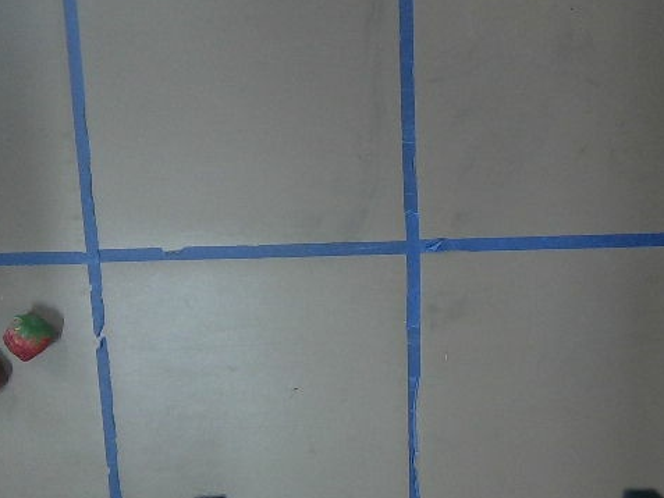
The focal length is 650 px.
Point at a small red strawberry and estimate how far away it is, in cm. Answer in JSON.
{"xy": [28, 335], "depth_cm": 47.8}
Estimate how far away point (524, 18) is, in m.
0.45
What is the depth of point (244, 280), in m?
0.49
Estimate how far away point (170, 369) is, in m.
0.50
